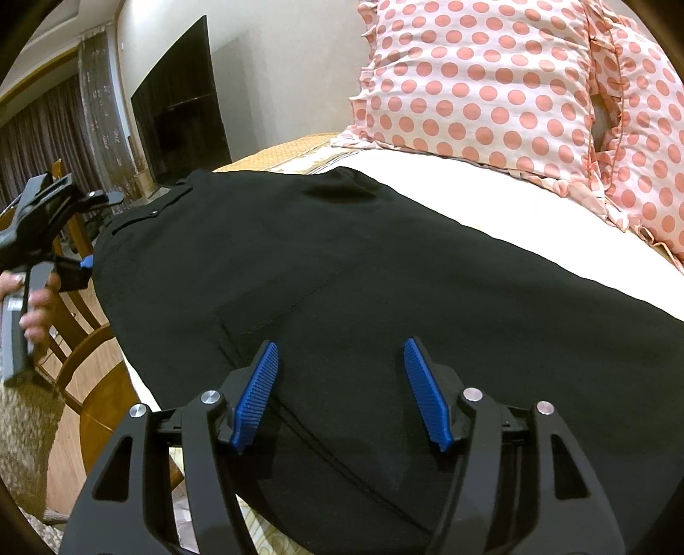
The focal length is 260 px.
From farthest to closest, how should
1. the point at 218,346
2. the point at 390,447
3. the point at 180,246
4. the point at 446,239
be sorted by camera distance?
the point at 180,246
the point at 446,239
the point at 218,346
the point at 390,447

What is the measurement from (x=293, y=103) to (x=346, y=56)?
24.5 centimetres

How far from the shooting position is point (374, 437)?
0.313 ft

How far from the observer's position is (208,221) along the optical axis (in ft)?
0.795

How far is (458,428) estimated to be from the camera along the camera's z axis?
61 millimetres

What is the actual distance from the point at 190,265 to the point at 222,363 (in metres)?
0.106

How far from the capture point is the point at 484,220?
8.97 inches

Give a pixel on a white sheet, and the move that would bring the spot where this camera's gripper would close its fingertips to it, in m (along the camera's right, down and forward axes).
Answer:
(491, 205), offset (0.164, -0.117, 0.121)

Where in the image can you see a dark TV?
(179, 106)

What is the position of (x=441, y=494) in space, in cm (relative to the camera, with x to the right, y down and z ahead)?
(4.1, 8.8, 7.4)

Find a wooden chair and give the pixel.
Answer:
(81,341)

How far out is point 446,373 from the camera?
87mm

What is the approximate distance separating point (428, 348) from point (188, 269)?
185 mm

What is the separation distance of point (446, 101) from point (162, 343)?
468 millimetres

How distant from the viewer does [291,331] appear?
13.9 centimetres

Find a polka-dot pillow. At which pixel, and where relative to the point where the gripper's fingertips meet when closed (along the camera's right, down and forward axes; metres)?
[513, 86], offset (0.256, -0.325, 0.122)

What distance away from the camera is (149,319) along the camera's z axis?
0.487ft

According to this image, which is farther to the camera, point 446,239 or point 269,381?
point 446,239

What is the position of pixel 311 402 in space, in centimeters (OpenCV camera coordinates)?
(-1.4, 5.6, 10.9)

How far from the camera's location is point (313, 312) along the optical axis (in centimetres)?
14.7

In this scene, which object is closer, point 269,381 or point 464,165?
point 269,381
